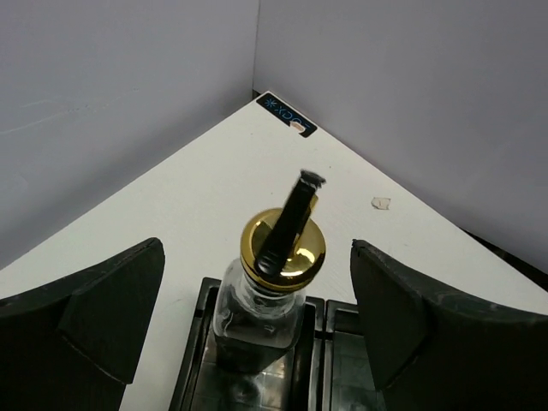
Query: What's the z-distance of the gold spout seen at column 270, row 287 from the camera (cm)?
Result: 13.2cm
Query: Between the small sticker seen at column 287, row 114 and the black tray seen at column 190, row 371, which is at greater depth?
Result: the small sticker
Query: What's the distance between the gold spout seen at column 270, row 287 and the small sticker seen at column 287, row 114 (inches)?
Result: 18.5in
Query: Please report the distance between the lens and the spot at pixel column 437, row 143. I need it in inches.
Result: 17.7in
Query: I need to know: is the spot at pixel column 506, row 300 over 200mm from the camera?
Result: yes
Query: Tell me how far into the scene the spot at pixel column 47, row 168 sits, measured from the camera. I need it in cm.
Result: 38.5cm
